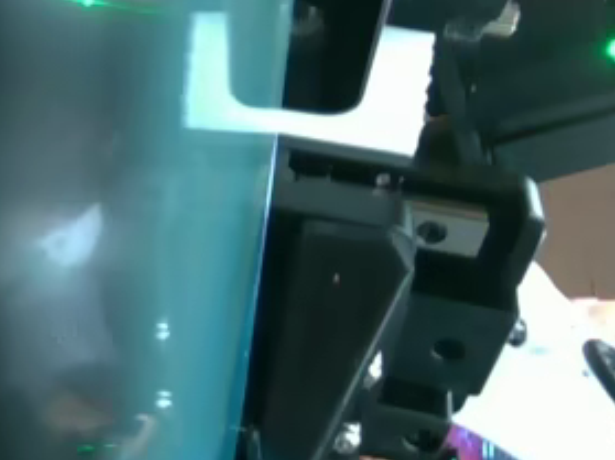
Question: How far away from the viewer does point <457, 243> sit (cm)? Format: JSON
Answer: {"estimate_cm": 14.7}

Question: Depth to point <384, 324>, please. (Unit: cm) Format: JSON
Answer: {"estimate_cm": 11.9}

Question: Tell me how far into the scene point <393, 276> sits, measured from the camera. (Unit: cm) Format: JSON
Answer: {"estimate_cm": 12.1}

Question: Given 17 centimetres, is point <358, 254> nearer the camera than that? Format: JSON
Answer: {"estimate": true}

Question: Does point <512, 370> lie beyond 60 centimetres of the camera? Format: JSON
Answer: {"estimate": false}

